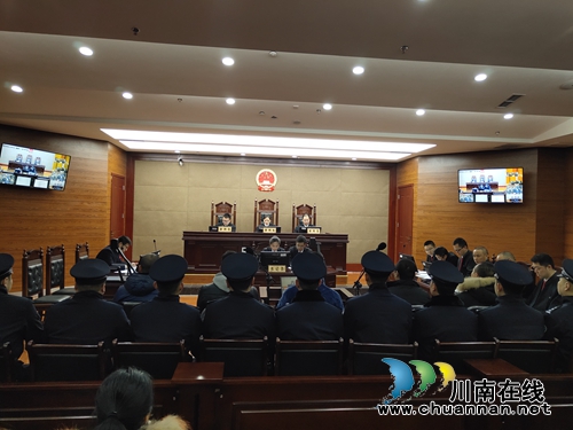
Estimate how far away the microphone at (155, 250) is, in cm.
780.0
